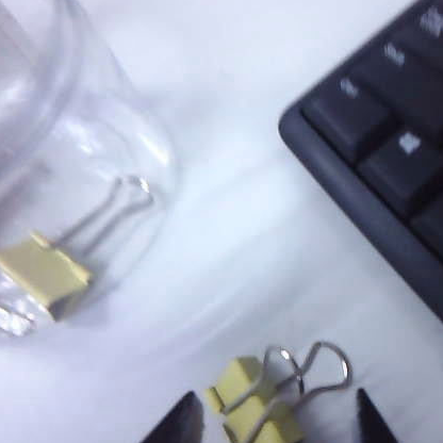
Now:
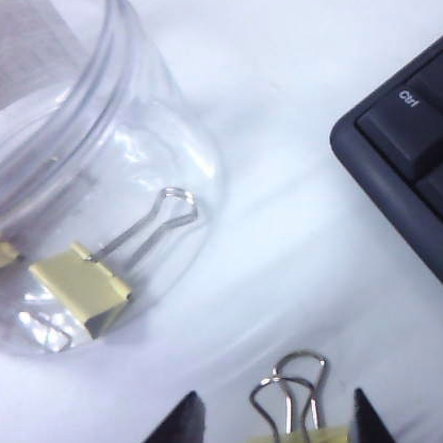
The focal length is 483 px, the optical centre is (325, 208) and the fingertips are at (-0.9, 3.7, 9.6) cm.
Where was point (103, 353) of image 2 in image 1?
[66, 334]
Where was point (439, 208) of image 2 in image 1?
[377, 188]
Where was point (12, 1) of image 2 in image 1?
out of view
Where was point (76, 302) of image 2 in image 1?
[37, 289]
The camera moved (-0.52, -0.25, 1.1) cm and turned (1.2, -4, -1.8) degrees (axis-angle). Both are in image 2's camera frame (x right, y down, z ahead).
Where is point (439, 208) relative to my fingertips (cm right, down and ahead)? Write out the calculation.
In image 1: (377, 188)
Lens distortion: small
With the camera's turn undone = (377, 188) rotated by (-1.2, 4, 1.8) degrees = (412, 200)
Disparity in x = 412 - 439 = -27 px
Pixels from centre = 412 - 325 = 87 px
Depth = (focal length * move right - pixels from centre * move ahead) / disparity = (483 * (-0.52) - 87 * 1.1) / (-27) = (-251.16 - 95.7) / (-27) = -346.86 / (-27) = 12.8 cm
Right of the camera = (x - centre x) * depth / focal length = (439 - 325) * 12.8 / 483 = 3.0 cm
Down from the camera = (y - centre y) * depth / focal length = (208 - 208) * 12.8 / 483 = 0.0 cm
Offset = (right, down, depth) - fingertips = (3.0, 0.0, 12.8) - (-0.9, 3.7, 9.6) = (3.9, -3.7, 3.2) cm
Would the fingertips close on that exact spot? no
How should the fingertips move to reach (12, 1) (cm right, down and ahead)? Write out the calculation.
In image 1: out of view, so can't triangulate
Depth by eye ≈ 14.8 cm
Right of the camera = (x - centre x) * depth / focal length = (12 - 325) * 14.8 / 483 = -9.6 cm
Down from the camera = (y - centre y) * depth / focal length = (1 - 208) * 14.8 / 483 = -6.3 cm
Offset = (right, down, depth) - fingertips = (-9.6, -6.3, 14.8) - (-0.9, 3.7, 9.6) = (-8.7, -10.0, 5.2) cm
Would the fingertips close on that exact spot? no
